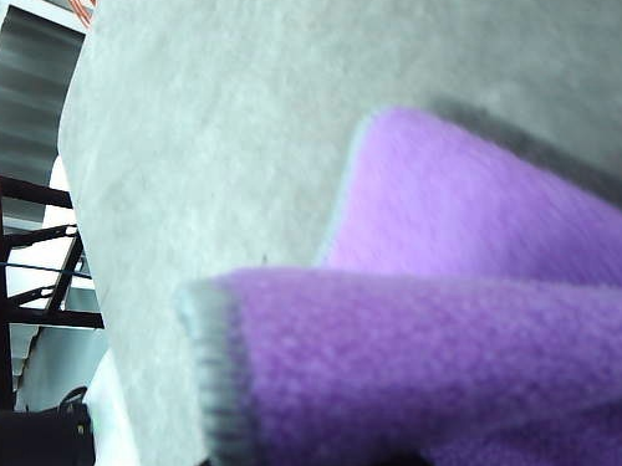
- depth to pixel 618,146: 13.4 centimetres
- d(pixel 443,21, pixel 147,403): 25.2 centimetres
- distance from camera to pixel 147,403: 31.9 centimetres
